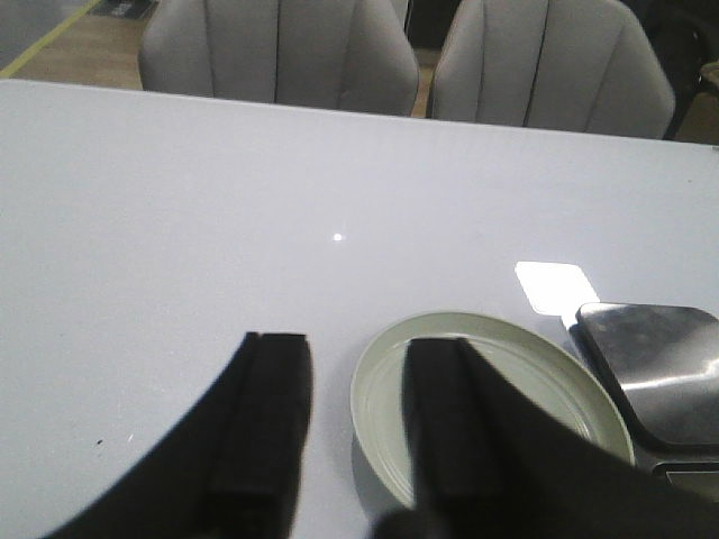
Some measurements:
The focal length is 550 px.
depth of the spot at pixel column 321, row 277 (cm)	51.8
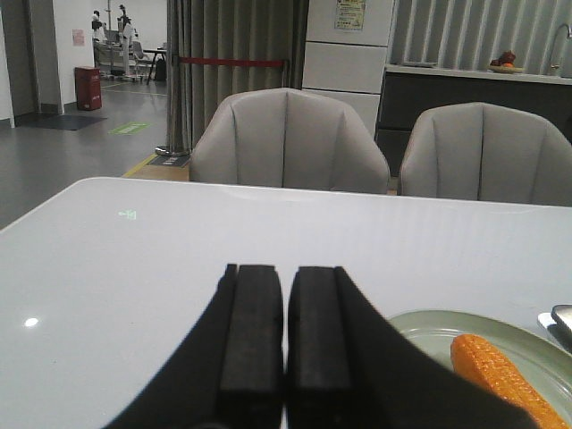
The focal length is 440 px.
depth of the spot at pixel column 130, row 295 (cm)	48.2
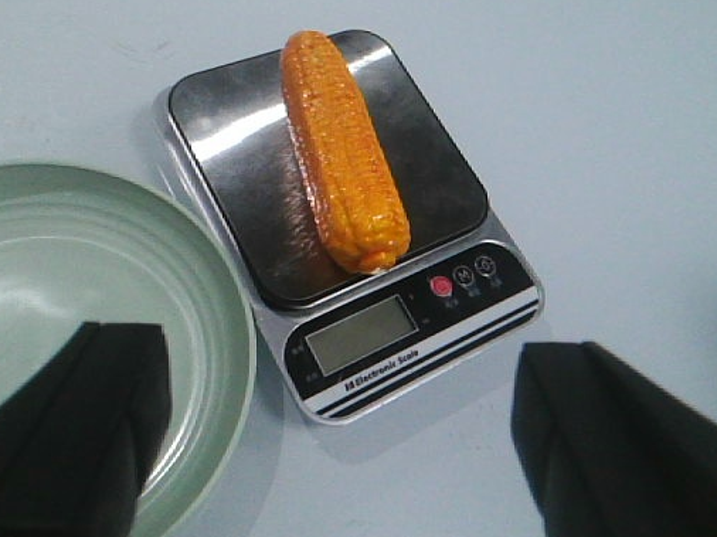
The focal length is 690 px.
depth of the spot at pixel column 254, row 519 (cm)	32.0
